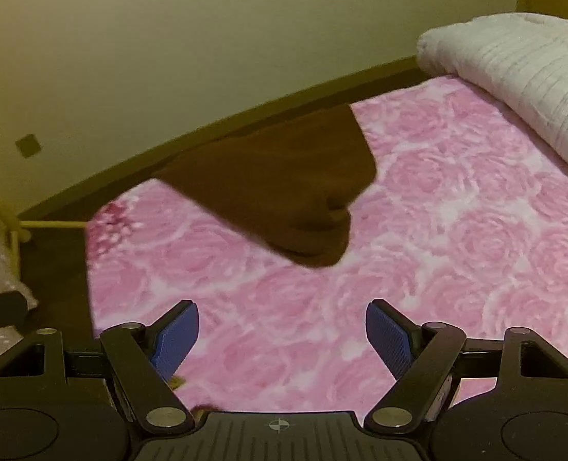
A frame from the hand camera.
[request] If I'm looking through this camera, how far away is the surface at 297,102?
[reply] 5.6ft
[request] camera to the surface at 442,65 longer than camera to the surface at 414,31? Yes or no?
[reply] no
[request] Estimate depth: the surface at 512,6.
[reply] 5.7ft
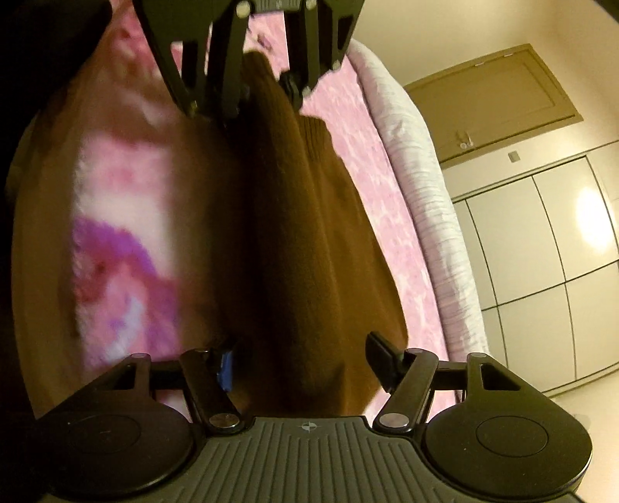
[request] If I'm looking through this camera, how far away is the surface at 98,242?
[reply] 0.3ft
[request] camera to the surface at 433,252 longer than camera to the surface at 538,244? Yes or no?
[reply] no
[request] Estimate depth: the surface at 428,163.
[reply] 2.6ft
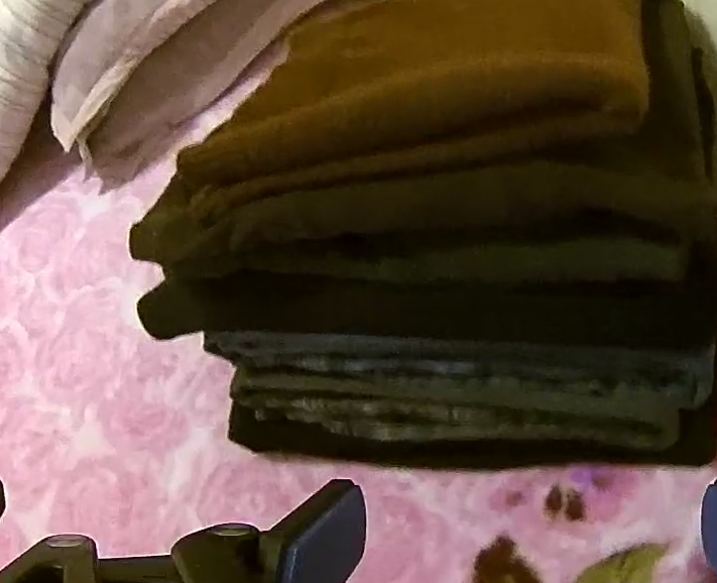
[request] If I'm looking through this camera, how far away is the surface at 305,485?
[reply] 1.8ft
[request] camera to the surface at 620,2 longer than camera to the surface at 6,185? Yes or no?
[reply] no
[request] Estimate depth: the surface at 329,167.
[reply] 1.3ft
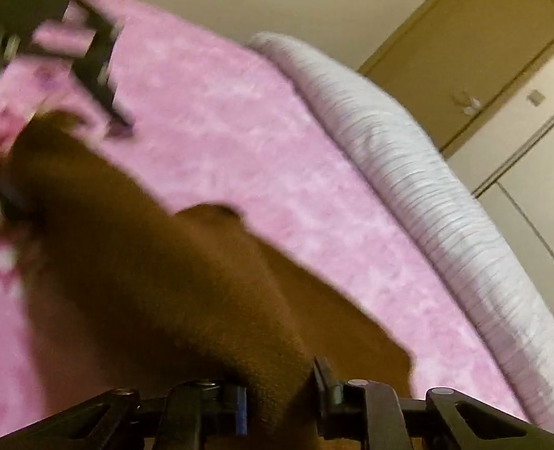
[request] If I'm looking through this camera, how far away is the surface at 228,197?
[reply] 1.2ft
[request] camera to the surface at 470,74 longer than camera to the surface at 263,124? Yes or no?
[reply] yes
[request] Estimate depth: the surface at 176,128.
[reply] 1.3ft
